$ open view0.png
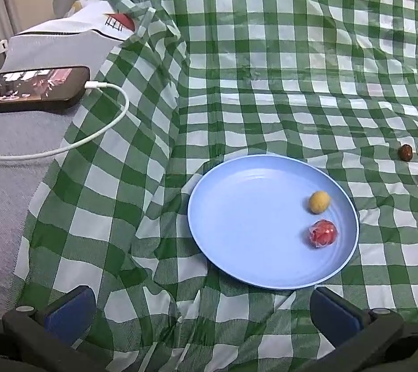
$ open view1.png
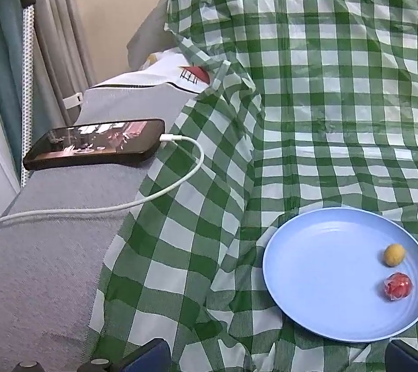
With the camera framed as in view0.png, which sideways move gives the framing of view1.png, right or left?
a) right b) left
b
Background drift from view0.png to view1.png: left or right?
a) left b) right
b
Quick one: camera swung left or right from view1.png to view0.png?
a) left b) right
b
